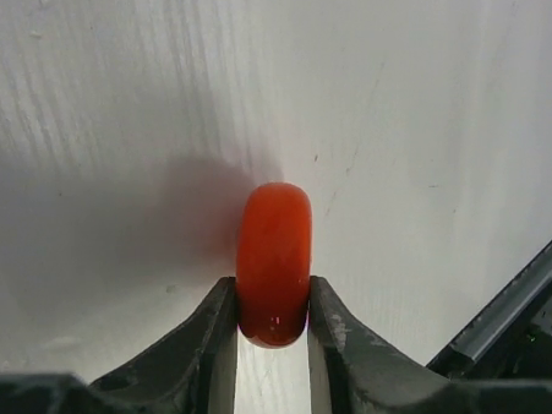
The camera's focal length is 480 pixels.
Check whether the distance from the camera to the white counter at x=65, y=116 exceeds 26 centimetres. (Y/N)
=> N
Using depth, how far is the glossy orange-red round plastic disc at x=272, y=240 from the spot at x=362, y=108, in centimetres?
=> 8.7 centimetres
The spot at x=362, y=108 further away than the glossy orange-red round plastic disc at x=272, y=240? (Y/N)
=> Y
how about the spot at x=229, y=21, is it farther than 5.7 centimetres from the camera
(Y/N)
=> Y
Does the spot at x=109, y=185 appear closer to the camera than the spot at x=271, y=382 in this picture? (Y/N)
=> Y
How far from the white counter at x=65, y=116 is the spot at x=311, y=81, in centimetres?
=> 8.3 centimetres
What depth would a depth sensor at the camera report for the spot at x=514, y=38, in centimetres?
=> 26.1 centimetres
Range to the spot at x=311, y=81, in centimetres?
=> 16.3 centimetres
